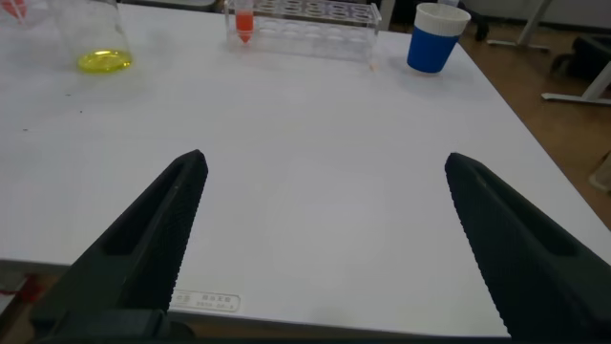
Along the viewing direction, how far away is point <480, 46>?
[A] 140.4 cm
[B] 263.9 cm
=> B
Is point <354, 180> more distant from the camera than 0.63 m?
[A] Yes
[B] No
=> B
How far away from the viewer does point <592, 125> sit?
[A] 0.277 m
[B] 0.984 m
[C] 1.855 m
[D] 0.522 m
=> C
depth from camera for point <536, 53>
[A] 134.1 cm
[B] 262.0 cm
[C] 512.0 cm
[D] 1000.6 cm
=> B
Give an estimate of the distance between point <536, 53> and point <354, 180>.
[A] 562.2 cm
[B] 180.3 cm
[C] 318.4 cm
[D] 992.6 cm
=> C
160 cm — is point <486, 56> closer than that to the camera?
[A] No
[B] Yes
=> A
